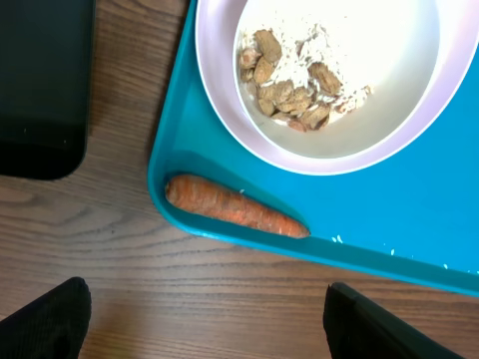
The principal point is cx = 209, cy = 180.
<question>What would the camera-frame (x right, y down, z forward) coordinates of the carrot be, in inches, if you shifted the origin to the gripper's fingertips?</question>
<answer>(-0.3, -0.9, 5.2)</answer>
